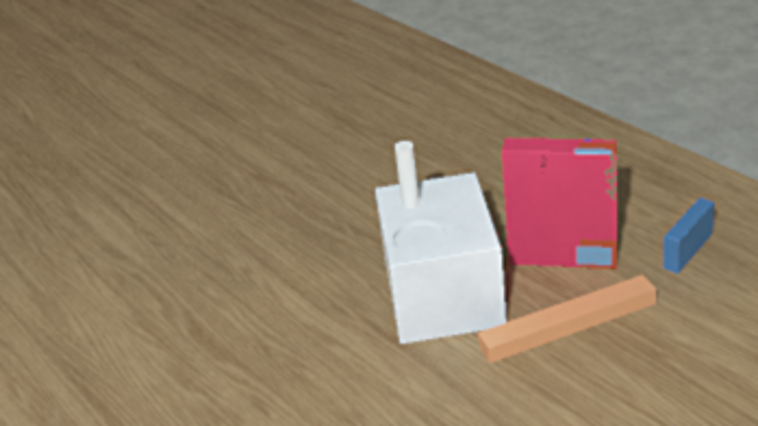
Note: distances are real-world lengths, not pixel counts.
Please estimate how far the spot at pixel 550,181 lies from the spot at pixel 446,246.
Around 9.4 cm.
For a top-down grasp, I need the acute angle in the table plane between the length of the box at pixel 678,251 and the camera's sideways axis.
Around 50 degrees.
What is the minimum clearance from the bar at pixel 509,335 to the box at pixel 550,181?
Around 2.7 cm.
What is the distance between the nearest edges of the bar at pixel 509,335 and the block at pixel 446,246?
Around 1.0 cm.
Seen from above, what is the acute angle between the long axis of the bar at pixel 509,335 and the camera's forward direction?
Around 74 degrees.
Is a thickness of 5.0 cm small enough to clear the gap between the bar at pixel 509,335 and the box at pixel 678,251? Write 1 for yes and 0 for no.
0
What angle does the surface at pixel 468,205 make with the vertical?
Around 90 degrees.
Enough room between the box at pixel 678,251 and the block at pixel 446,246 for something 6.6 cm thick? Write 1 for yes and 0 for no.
1
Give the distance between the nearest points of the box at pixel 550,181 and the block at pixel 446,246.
Around 1.6 cm.
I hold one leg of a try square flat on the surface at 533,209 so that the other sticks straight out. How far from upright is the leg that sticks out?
Around 90 degrees.
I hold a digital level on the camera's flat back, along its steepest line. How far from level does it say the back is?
Around 54 degrees.
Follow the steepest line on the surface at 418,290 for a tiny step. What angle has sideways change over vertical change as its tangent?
Around 0 degrees.
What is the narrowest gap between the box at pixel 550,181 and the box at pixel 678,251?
Around 3.3 cm.
